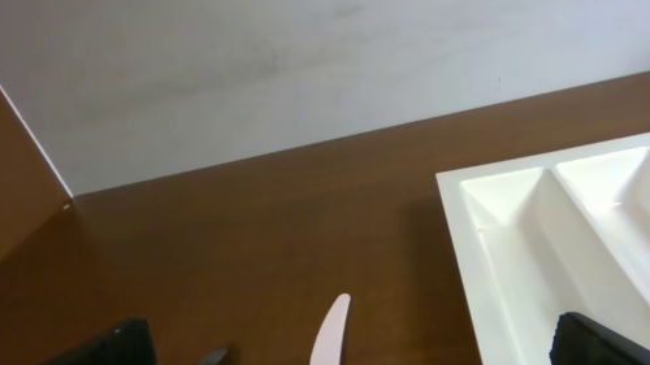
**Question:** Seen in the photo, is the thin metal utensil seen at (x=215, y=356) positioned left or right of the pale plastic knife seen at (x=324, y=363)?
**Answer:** Left.

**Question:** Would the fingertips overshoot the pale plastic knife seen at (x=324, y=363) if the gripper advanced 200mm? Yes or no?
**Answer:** Yes.

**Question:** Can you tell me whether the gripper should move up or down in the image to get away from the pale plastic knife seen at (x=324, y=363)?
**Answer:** Up.

